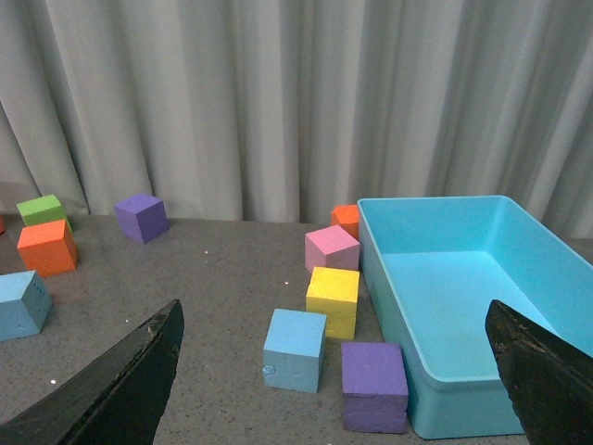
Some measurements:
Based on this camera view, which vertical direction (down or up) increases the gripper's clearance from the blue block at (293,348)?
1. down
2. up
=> 2.
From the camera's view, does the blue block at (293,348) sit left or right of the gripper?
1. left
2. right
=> 1.
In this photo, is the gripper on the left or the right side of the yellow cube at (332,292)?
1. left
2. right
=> 1.
